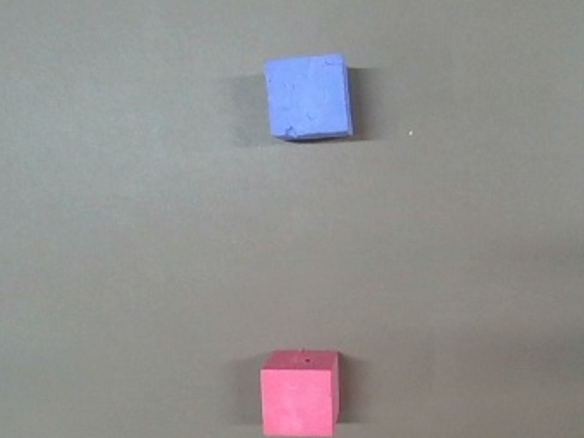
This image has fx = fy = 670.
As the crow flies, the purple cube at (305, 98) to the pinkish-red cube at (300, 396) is 242 mm.
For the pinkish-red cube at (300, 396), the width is 65 mm.
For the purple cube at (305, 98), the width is 64 mm.
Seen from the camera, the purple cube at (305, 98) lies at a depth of 516 mm.
